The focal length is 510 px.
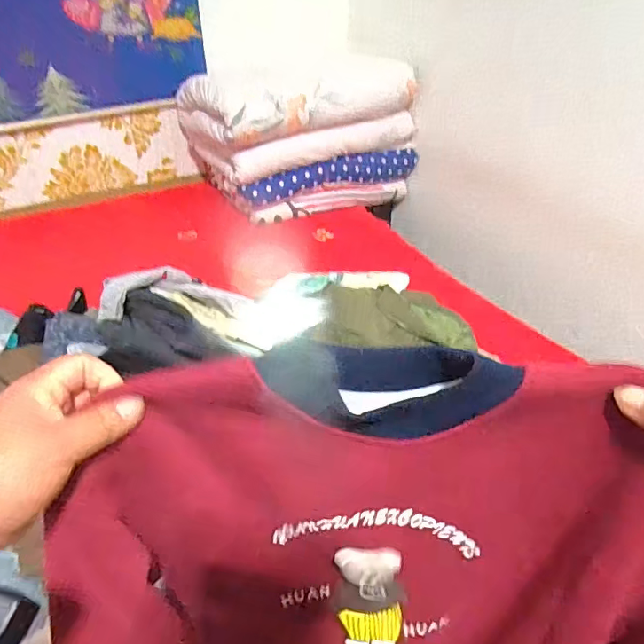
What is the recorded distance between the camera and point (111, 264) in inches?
60.15

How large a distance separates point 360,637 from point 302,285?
830 mm

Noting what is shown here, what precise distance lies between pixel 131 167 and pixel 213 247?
49.9 cm

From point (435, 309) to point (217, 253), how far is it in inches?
34.68

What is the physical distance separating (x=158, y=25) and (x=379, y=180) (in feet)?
2.904

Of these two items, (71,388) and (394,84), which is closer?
(71,388)

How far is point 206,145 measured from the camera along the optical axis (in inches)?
69.23

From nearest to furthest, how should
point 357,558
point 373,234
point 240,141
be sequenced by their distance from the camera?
1. point 357,558
2. point 240,141
3. point 373,234

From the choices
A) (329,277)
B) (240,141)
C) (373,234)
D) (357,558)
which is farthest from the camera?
(373,234)

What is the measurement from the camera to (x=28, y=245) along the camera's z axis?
1476 mm

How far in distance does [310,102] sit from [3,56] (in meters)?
0.920

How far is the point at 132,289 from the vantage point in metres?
0.928

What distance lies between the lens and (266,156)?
1559 millimetres

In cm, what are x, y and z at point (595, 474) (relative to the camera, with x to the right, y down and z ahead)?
(16.8, 9.3, 31.1)

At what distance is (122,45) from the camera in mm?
1632

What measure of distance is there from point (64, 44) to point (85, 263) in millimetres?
689

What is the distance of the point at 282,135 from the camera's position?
5.047ft

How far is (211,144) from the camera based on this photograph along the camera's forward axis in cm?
170.9

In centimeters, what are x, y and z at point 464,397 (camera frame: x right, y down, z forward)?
(8.5, 4.6, 30.4)

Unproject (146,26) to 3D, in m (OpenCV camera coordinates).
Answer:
(-0.564, -0.953, 1.633)

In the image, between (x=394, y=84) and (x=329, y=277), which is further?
(x=394, y=84)

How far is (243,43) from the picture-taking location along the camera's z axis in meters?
1.745

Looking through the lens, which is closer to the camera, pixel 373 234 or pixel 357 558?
pixel 357 558
